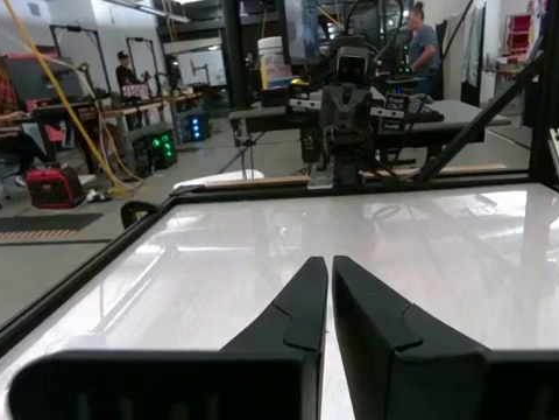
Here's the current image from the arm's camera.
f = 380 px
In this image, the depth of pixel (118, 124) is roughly 456.3 cm.
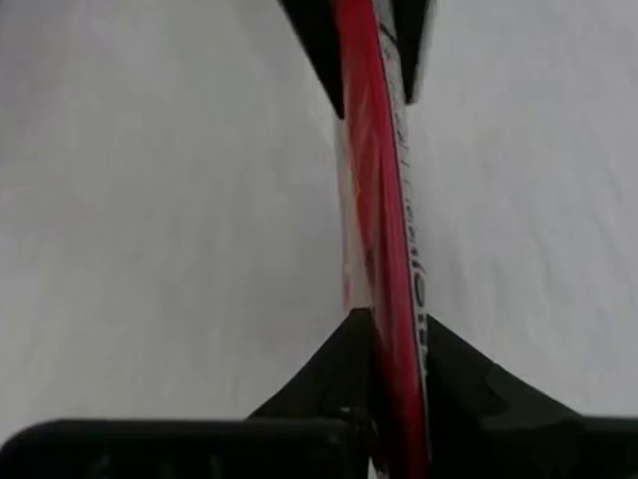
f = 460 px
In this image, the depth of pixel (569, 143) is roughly 22.3 cm.
